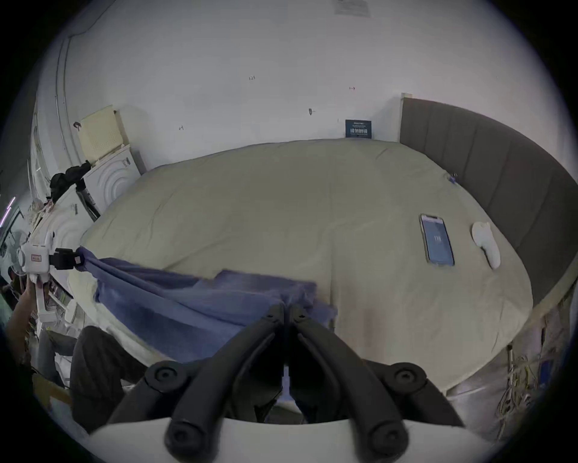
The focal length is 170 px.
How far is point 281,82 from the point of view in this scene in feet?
2.558

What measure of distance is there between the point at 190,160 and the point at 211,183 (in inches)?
28.40

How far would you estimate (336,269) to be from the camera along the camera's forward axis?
0.288 meters

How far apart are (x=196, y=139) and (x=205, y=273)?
1.208m

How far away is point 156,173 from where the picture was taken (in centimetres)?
101.8

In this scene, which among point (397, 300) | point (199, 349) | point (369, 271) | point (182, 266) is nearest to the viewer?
point (199, 349)

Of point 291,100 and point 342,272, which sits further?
point 291,100

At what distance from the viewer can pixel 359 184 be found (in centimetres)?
46.8

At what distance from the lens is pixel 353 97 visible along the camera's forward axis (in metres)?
0.791

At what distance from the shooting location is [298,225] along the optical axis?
37.9cm

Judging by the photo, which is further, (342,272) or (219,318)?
(342,272)

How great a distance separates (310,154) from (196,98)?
3.132 feet

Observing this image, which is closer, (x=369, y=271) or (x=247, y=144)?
(x=369, y=271)

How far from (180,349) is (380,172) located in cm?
68.7

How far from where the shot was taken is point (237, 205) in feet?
1.538

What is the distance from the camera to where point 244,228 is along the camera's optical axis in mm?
391

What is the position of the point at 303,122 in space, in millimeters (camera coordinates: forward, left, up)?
(948, -90, 699)

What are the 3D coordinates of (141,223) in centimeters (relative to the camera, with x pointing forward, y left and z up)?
(48.2, 55.3, 3.1)

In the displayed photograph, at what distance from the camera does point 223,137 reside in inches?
41.03

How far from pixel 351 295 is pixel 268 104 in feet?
3.704

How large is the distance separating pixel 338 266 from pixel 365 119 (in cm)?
105.4

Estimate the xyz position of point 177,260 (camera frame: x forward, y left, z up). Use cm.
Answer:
(33.7, 25.7, -6.5)

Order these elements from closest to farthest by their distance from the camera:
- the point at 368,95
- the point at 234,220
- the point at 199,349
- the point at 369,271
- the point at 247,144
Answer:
the point at 199,349 → the point at 369,271 → the point at 234,220 → the point at 368,95 → the point at 247,144
